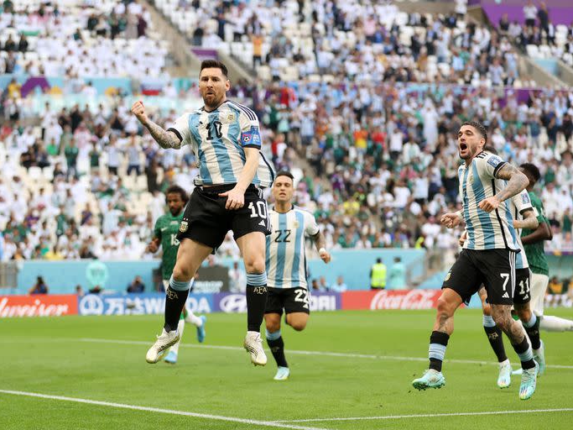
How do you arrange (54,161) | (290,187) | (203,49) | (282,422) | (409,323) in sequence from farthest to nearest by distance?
(203,49) > (54,161) > (409,323) > (290,187) > (282,422)

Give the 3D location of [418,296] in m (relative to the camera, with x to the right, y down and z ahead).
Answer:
(4.08, 2.53, 34.68)

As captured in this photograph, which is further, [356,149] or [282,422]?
[356,149]

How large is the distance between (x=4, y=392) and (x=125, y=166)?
23.0 m

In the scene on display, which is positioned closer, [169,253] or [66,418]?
[66,418]

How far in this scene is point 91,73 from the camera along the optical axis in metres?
37.3

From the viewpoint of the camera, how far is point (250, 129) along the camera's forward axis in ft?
31.5

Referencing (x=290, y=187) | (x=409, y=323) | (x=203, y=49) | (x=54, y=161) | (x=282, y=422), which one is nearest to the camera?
(x=282, y=422)

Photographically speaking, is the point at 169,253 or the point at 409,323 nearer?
the point at 169,253

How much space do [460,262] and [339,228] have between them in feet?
80.0

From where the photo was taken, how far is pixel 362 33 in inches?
1766

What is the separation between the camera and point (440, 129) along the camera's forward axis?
4038 centimetres

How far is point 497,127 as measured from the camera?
41.4 metres

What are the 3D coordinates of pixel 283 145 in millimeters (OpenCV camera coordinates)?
(-110, -2257, 36500)

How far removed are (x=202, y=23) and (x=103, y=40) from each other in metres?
4.84

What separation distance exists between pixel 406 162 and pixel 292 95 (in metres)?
4.57

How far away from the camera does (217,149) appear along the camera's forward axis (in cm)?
960

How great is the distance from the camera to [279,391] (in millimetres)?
11898

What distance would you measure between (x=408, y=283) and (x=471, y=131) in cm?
2455

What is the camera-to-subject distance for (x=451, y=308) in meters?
10.5

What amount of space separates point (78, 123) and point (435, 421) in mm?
26479

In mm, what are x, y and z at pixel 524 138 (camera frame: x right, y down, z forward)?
(8774, -2796, 41276)

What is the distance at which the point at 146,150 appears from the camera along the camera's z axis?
34.5 metres
